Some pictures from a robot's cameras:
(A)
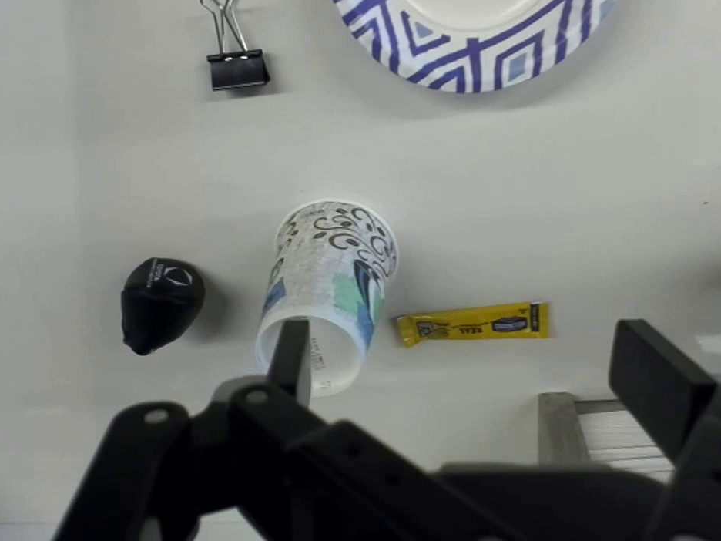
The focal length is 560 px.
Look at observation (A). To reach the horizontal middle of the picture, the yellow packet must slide left.
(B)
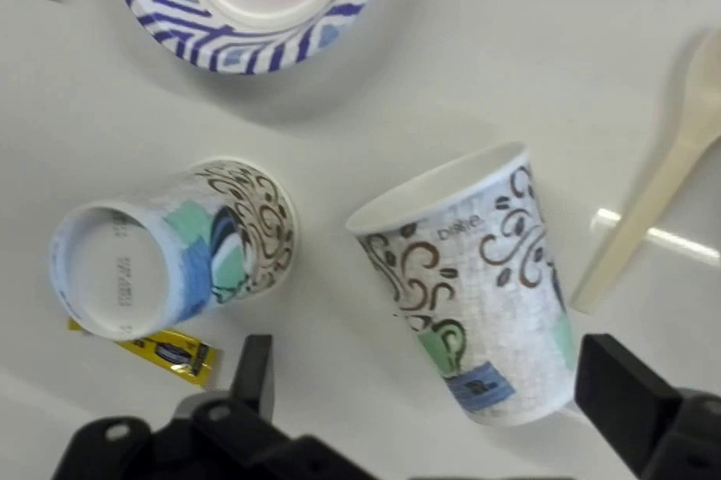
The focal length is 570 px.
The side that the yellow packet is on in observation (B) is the left.
